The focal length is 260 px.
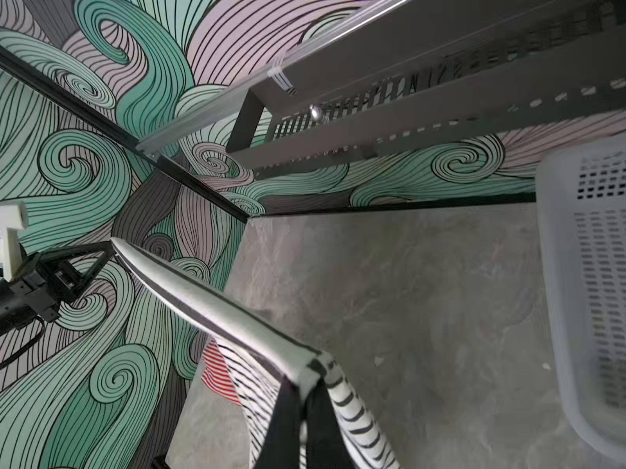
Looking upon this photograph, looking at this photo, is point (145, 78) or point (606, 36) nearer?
point (606, 36)

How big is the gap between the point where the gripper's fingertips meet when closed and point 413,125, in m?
0.223

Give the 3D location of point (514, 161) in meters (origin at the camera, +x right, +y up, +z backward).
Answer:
(0.341, 0.118, -0.463)

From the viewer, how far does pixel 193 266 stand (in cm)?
85.0

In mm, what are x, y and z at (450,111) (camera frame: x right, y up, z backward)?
(112, 94, -220)

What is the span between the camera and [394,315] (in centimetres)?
53.5

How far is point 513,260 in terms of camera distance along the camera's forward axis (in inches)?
18.20

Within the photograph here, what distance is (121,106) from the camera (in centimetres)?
58.6

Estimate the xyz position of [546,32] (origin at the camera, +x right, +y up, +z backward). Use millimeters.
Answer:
(203, 166, -237)

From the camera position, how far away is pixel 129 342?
2.315ft

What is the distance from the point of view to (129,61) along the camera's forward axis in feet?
1.528

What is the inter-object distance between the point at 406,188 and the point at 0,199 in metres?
0.859

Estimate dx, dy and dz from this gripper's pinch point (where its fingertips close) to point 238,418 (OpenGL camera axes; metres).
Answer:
(-0.178, -0.369, -0.544)

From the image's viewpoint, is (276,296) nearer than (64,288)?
No

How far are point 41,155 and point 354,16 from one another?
2.340 ft

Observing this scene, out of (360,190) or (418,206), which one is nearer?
(418,206)

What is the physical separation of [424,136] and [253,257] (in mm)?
689

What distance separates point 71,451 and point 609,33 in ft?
3.452

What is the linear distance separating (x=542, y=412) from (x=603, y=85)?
397mm

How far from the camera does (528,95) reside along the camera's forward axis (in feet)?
0.635

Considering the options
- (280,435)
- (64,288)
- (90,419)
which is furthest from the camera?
(90,419)

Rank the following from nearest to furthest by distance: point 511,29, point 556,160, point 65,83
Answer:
point 511,29 → point 556,160 → point 65,83

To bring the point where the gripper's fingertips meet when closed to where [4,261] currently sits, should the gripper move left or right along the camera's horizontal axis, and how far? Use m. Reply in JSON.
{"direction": "left", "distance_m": 0.365}

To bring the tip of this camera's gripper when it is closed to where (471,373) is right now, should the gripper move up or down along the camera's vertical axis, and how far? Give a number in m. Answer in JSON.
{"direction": "down", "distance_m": 0.158}

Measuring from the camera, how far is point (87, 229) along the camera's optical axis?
63.1 cm

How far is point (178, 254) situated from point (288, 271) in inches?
14.34

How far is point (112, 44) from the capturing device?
0.441m
